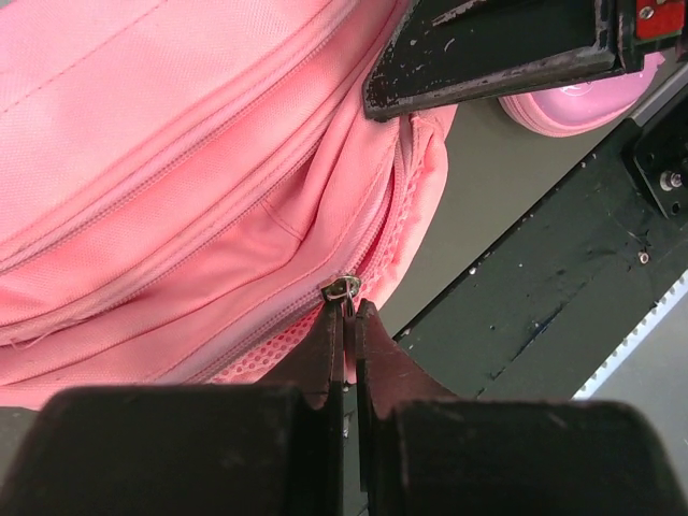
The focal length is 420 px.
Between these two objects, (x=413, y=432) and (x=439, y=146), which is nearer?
(x=413, y=432)

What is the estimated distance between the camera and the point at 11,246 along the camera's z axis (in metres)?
0.123

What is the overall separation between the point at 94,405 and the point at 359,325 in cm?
8.7

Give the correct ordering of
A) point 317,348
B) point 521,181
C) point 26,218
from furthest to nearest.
point 521,181 > point 26,218 > point 317,348

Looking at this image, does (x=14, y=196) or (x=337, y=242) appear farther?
(x=337, y=242)

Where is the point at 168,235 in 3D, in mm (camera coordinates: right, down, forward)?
(-62, -8, 143)

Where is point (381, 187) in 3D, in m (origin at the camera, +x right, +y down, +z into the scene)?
(0.012, -0.027, 0.158)

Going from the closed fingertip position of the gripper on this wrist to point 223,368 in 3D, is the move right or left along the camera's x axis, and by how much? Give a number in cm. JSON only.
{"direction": "left", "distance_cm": 4.7}

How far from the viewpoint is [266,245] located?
161 millimetres

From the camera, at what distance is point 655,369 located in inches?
11.58

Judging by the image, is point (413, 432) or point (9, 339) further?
point (9, 339)

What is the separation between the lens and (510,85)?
0.390 ft

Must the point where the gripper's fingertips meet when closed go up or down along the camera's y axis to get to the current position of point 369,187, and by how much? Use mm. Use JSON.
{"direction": "up", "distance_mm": 45}

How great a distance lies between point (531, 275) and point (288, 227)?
16.9 cm

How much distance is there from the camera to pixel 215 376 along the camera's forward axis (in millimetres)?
160

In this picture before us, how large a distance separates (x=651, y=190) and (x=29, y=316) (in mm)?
339

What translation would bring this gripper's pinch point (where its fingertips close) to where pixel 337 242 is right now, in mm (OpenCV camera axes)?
(-5, -25, 4)

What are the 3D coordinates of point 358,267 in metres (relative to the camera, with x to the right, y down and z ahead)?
(0.003, 0.003, 0.156)

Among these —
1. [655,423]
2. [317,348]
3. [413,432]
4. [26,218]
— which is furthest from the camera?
[655,423]

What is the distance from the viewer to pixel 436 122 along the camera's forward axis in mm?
167

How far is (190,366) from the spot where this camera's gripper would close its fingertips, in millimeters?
61

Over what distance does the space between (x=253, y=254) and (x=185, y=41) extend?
7.4 cm

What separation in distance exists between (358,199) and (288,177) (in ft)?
0.093

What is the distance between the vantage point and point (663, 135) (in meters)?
0.270

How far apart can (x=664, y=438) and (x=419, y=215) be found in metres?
0.283

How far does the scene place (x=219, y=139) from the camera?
5.46 inches

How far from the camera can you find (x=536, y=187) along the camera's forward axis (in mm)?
256
